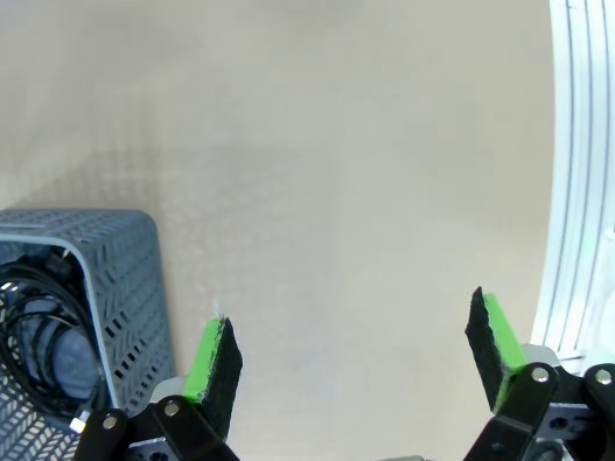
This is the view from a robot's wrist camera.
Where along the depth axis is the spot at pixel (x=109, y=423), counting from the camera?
8.9 centimeters from the camera.

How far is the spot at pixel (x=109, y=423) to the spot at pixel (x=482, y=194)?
31.8 centimeters or so.

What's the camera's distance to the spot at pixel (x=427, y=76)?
Approximately 30.8 centimeters.

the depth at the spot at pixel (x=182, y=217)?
Somewhere near 35.0 centimeters.

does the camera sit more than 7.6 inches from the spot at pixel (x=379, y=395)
Yes

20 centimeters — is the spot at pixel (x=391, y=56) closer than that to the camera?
No

